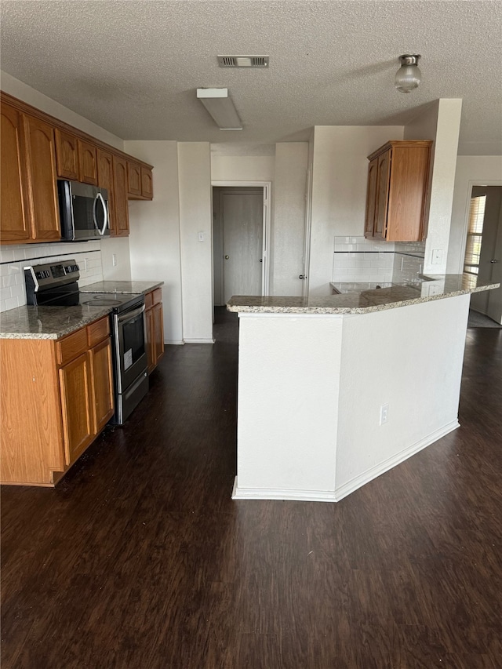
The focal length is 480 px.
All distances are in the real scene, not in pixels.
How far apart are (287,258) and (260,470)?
3.50m

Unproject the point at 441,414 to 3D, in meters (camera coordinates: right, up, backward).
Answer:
(1.33, -0.56, -3.36)

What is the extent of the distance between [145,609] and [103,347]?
5.96 ft

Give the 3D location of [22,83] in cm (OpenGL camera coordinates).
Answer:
(-153, 168, -321)

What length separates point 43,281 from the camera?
3.41 metres

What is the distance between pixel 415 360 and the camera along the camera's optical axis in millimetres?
2939

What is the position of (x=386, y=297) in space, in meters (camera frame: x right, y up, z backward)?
(0.75, 0.20, -2.67)

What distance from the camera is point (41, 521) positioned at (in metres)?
2.38

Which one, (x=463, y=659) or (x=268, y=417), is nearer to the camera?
(x=463, y=659)

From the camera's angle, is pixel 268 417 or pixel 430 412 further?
pixel 430 412

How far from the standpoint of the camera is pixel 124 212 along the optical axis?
4598 millimetres

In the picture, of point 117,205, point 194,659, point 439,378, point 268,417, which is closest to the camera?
point 194,659

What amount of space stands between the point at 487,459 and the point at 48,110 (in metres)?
3.94

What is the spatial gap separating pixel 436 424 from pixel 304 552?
1.61 metres

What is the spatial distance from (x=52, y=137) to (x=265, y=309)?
189 cm

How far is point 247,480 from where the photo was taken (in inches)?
103

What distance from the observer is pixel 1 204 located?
2600mm

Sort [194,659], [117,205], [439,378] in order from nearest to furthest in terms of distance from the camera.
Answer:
[194,659] → [439,378] → [117,205]

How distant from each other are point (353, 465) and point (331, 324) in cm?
86

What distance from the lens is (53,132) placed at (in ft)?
10.1

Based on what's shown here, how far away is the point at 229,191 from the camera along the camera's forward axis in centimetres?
822

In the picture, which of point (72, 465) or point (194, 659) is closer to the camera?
point (194, 659)

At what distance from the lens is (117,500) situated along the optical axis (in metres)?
2.59
